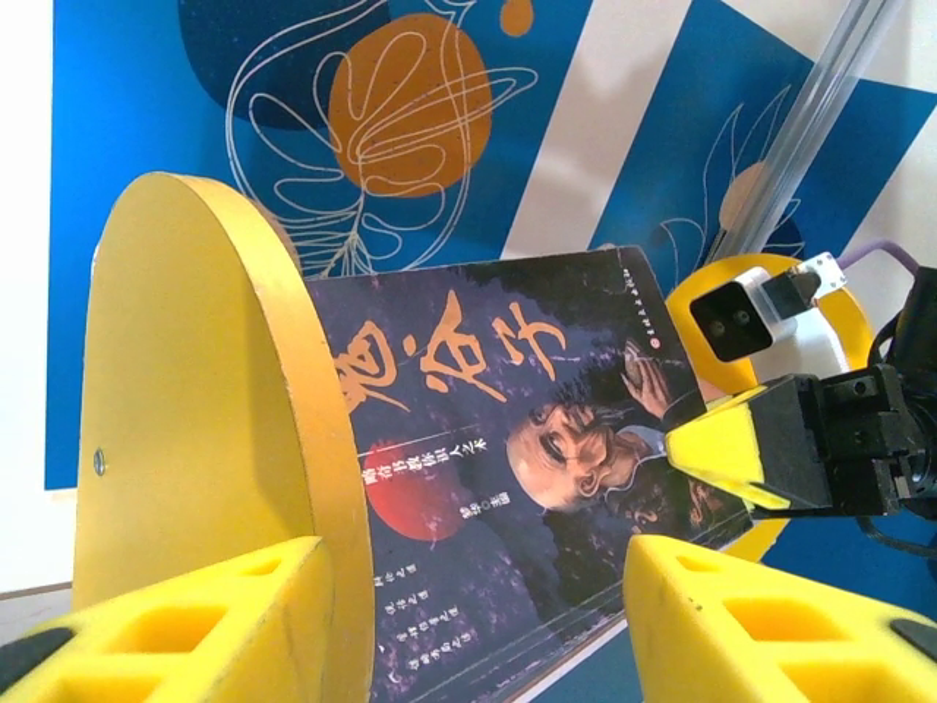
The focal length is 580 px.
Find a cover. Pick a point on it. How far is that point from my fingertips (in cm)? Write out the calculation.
Where the fingertips would meet: at (478, 565), depth ≈ 9.4 cm
Cover: at (513, 388), depth ≈ 23.1 cm
Ahead = object depth - fingertip depth = 23.1 - 9.4 = 13.7 cm
Right of the fingertips ≈ 1.6 cm
Down from the fingertips ≈ -2.0 cm
Straight-line distance = √(ahead² + right² + down²) = √(13.7² + 1.6² + (-2.0)²) = 13.9 cm
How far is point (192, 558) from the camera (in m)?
0.16
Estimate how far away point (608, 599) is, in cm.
21.1
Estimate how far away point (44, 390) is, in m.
0.48
